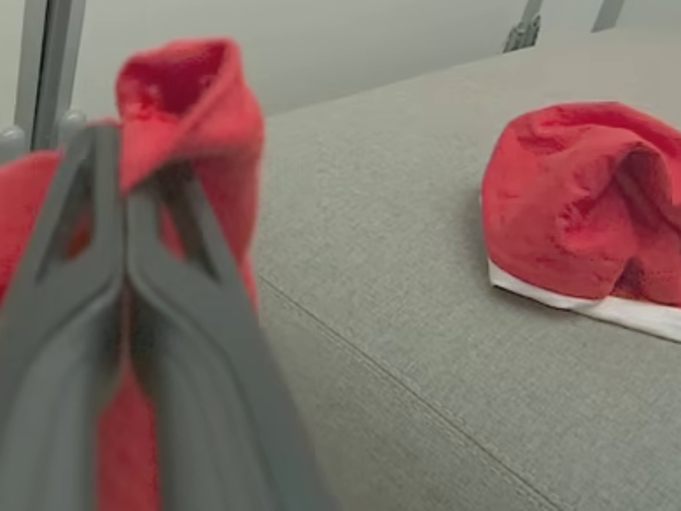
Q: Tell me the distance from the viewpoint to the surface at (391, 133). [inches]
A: Approximately 27.5 inches.
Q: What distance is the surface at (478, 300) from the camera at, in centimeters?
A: Maybe 53.9 centimeters.
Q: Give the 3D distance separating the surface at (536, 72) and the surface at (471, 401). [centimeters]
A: I get 51.0 centimeters.
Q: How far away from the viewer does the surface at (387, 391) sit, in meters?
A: 0.503 meters from the camera.
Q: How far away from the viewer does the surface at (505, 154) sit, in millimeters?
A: Estimated at 586 millimeters.
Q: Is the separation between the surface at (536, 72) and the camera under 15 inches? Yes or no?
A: no
